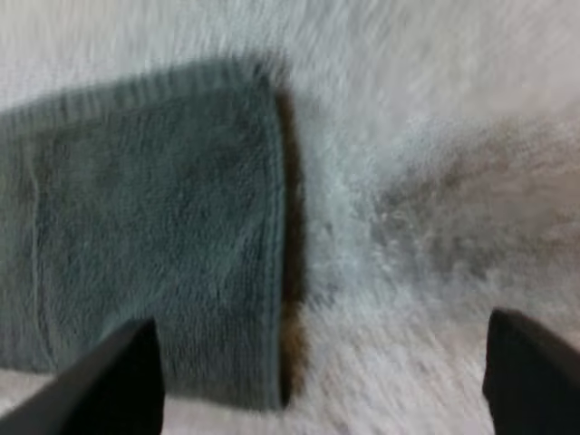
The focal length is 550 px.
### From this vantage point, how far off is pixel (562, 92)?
Approximately 145 millimetres.

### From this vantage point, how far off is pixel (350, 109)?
Approximately 180 millimetres.

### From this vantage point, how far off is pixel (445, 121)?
Approximately 163 millimetres.

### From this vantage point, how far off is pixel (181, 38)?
Approximately 220 millimetres.

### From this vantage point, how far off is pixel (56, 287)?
Approximately 279 millimetres.

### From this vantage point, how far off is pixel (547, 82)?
Approximately 147 millimetres.

